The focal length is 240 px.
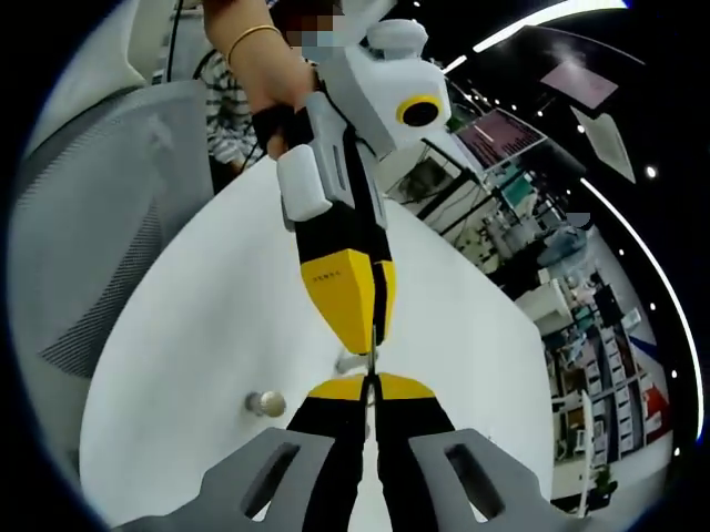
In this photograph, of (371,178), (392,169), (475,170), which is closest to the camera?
(371,178)

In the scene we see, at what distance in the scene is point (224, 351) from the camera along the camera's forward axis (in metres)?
0.18

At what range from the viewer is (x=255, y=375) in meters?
0.19

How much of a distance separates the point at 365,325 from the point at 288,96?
0.14 metres

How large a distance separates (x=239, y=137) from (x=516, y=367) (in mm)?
1146

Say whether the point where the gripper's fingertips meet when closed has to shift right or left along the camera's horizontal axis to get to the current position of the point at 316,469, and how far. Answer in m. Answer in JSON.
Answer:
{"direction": "left", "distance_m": 0.016}

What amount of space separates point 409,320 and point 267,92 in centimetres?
34.4

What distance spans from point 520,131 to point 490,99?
5319 mm

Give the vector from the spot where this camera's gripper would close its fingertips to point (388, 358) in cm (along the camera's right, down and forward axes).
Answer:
(2.5, 5.5, 17.2)

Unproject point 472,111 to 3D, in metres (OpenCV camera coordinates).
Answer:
(2.421, -3.676, 4.097)

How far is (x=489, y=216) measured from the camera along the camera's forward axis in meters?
2.75

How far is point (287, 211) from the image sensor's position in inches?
3.63

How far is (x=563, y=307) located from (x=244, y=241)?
12.886 feet

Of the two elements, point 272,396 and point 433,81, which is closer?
point 433,81

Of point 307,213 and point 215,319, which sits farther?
point 215,319

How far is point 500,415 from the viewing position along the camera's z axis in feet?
1.24

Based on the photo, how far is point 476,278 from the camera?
24.23 inches

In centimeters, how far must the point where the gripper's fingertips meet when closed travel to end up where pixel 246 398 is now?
13.6

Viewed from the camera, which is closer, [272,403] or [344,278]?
[344,278]

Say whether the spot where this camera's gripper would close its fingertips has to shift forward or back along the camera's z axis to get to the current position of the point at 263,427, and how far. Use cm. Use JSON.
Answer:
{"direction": "forward", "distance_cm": 4.1}

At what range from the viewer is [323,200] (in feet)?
0.29

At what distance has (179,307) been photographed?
0.17 metres

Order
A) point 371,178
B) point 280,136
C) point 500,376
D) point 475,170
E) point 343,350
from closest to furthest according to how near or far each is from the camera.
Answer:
point 280,136, point 371,178, point 343,350, point 500,376, point 475,170

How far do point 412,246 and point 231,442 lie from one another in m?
0.45

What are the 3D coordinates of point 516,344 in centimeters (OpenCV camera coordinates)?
(46.1, 22.6, 59.5)

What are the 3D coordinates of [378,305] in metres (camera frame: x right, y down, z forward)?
(0.006, 0.018, 0.124)

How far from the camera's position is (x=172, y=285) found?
0.18 meters
